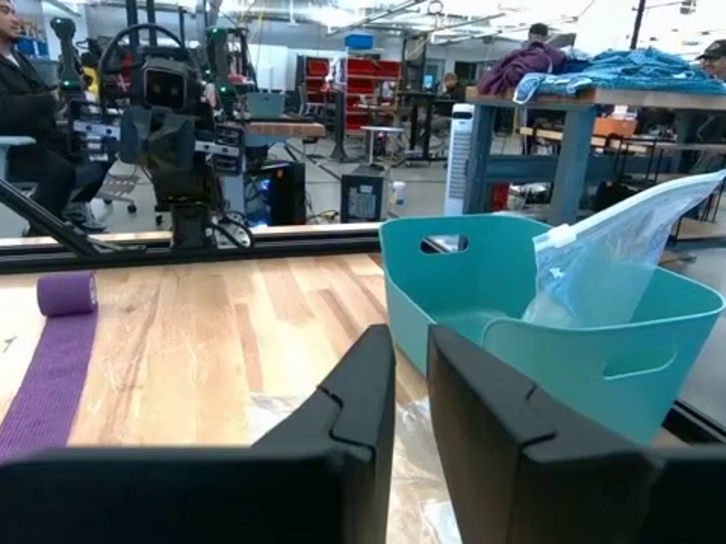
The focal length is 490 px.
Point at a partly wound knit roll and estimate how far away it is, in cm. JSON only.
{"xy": [65, 289], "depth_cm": 52.5}
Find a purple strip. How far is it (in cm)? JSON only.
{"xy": [35, 428], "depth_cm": 36.1}
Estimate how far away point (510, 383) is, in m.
0.075
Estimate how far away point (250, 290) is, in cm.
62.7
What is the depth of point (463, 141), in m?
2.940
